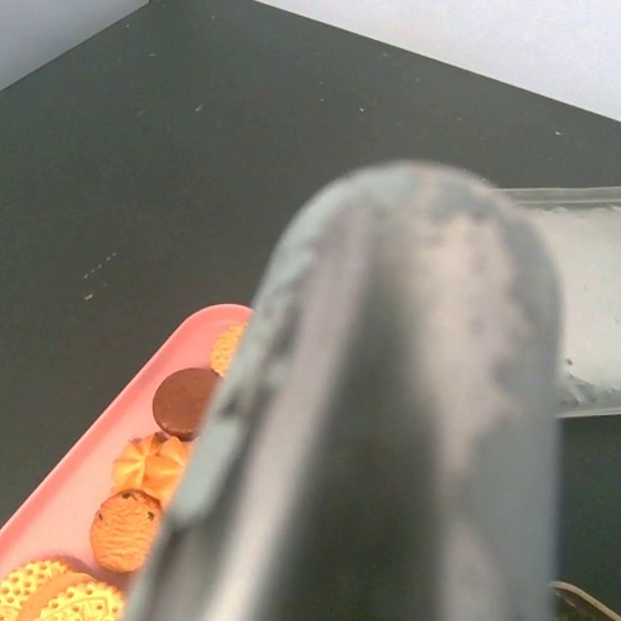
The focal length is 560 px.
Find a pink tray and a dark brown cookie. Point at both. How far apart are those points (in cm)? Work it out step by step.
Pink tray: at (45, 531), depth ≈ 30.3 cm
Dark brown cookie: at (183, 395), depth ≈ 32.9 cm
Difference in the image plane ≈ 9.9 cm
Depth difference = 32.9 − 30.3 = 2.6 cm
Straight-line distance = √(difference in the image plane² + depth difference²) = √(9.9² + 2.6²) = 10.2 cm
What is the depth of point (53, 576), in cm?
27.8
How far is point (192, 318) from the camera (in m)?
0.370
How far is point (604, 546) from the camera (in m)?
0.290
